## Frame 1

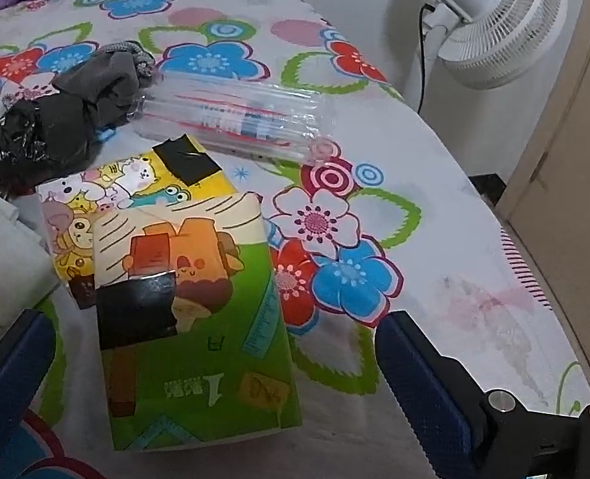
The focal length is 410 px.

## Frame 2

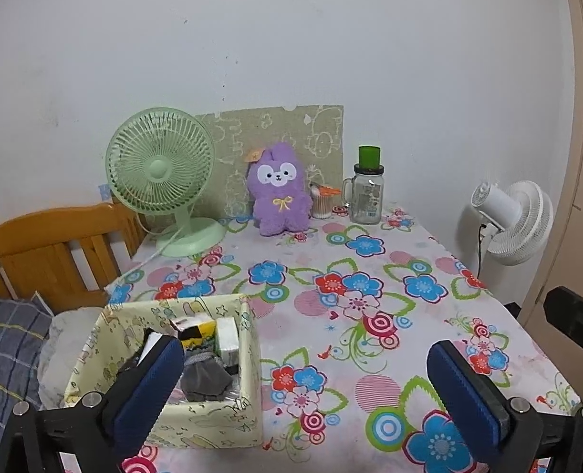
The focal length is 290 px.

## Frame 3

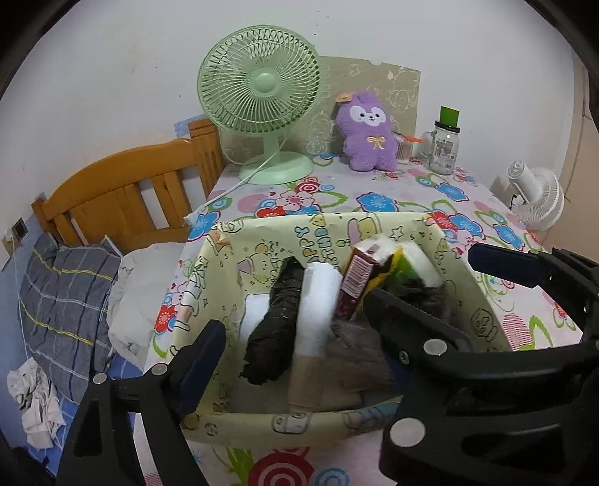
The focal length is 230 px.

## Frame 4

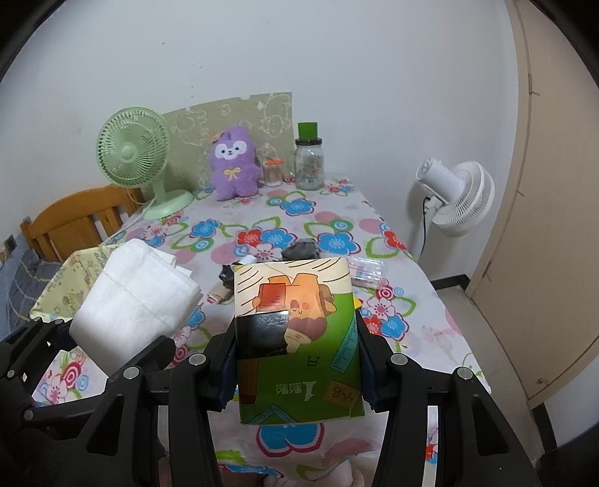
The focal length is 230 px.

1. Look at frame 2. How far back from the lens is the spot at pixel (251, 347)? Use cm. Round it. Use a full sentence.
The estimated depth of the spot at pixel (251, 347) from the camera is 28 centimetres.
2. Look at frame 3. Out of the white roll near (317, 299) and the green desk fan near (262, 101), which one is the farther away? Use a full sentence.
Seen from the camera, of the white roll near (317, 299) and the green desk fan near (262, 101) the further one is the green desk fan.
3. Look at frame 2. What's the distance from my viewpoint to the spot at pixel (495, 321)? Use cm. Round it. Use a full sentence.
Relative to the camera, the spot at pixel (495, 321) sits at a depth of 38 centimetres.
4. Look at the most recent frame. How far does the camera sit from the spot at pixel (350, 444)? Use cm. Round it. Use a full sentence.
In camera coordinates, the spot at pixel (350, 444) has a depth of 16 centimetres.
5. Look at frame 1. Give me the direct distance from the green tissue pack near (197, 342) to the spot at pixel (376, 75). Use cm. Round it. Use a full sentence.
A string stretched from the green tissue pack near (197, 342) to the spot at pixel (376, 75) would measure 25 centimetres.
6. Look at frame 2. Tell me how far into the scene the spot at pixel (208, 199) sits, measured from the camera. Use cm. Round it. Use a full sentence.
The spot at pixel (208, 199) is at a depth of 78 centimetres.
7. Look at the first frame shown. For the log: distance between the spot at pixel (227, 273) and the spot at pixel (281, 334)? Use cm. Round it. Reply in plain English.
Straight-line distance, the spot at pixel (227, 273) to the spot at pixel (281, 334): 2 centimetres.
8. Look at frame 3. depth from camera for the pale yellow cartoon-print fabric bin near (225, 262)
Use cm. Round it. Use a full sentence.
Along the camera's viewing axis, the pale yellow cartoon-print fabric bin near (225, 262) is 19 centimetres out.
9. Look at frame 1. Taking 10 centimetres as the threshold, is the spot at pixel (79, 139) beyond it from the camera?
yep
